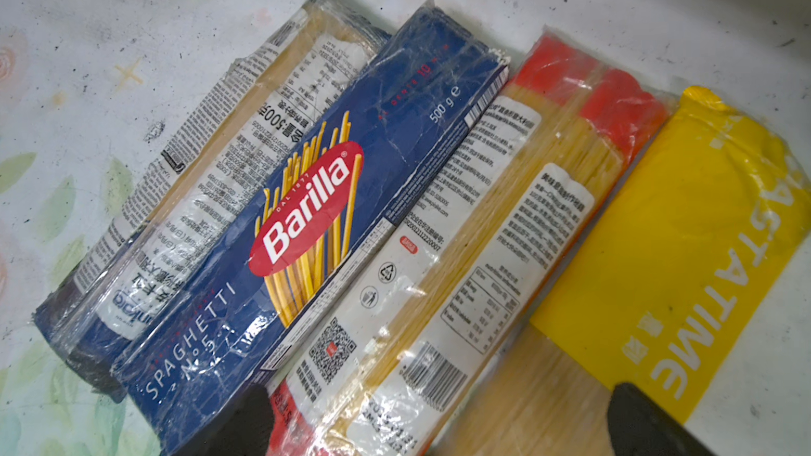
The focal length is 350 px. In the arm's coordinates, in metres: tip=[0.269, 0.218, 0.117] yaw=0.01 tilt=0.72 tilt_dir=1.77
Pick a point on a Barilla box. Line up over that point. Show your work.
Barilla box: at (306, 234)
Going straight down, the gripper lands at: (464, 355)
Gap right in the picture ≈ -0.080 m
Gap up in the picture ≈ 0.056 m
Picture right, in the arm's axes = (cos(yaw), sin(yaw)) = (cos(0.01), sin(0.01)) = (1.000, 0.010)
Picture up, in the arm's axes = (-sin(yaw), cos(yaw)) = (-0.010, 1.000)
Move = gap right × picture right + gap up × picture up = -0.080 × (1.000, 0.010) + 0.056 × (-0.010, 1.000) = (-0.081, 0.055) m
Goal = tip + move = (0.269, 0.218) + (-0.081, 0.055) = (0.188, 0.273) m
Length of the move = √((-0.081)² + 0.055²) = 0.098 m
Lined up before the move (within 0.02 m)? 0.098 ≥ 0.02, so no
